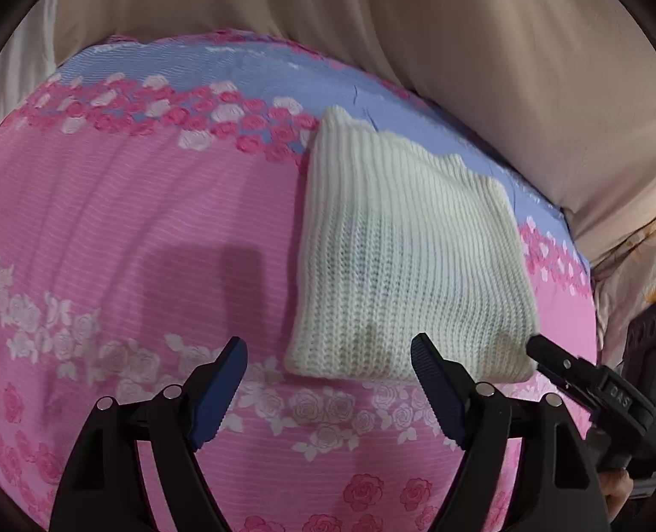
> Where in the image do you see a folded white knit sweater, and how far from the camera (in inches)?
(404,263), 6.7 in
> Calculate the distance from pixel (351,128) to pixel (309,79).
8.1 in
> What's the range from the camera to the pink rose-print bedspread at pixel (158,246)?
7.0 in
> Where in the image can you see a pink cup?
I don't see a pink cup.
